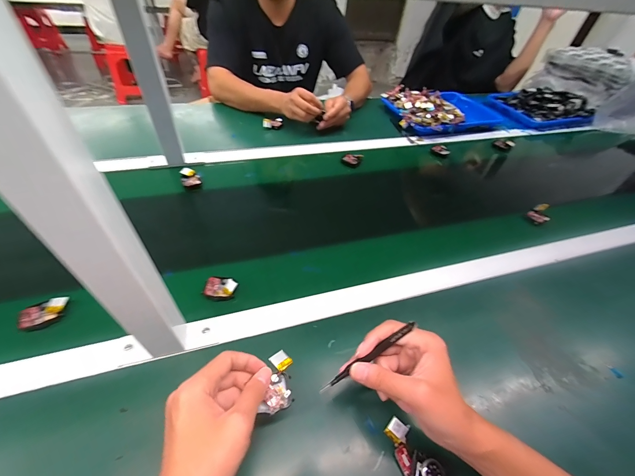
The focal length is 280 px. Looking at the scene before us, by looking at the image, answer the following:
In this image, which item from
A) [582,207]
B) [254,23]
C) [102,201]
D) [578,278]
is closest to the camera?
[102,201]

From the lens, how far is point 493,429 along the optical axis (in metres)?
0.273

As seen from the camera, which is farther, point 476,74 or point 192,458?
point 476,74

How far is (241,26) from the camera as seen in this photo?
33.28 inches

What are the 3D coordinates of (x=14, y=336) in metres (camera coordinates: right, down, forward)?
(-0.392, 0.128, 0.366)

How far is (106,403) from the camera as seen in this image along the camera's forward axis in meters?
0.583

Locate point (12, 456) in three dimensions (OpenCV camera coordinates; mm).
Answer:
(-517, 369, 479)

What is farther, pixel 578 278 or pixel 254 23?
pixel 254 23

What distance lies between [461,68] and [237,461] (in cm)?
149.6

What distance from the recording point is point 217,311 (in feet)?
1.361

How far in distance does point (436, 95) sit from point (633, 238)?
617 mm

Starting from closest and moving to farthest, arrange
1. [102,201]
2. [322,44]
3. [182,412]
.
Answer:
[102,201] → [182,412] → [322,44]

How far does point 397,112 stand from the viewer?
851mm

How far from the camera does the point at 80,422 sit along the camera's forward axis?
0.552 metres

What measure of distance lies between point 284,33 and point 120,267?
3.114 feet

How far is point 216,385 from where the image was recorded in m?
0.260

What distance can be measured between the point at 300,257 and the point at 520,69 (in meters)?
1.198

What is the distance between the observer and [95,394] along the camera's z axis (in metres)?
0.573

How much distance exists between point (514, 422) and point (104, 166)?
829 millimetres

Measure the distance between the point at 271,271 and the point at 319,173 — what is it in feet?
1.805

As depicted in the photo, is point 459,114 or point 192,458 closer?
point 192,458

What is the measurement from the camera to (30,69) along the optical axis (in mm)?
154

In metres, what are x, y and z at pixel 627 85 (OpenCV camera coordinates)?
(1.040, -0.512, 0.956)
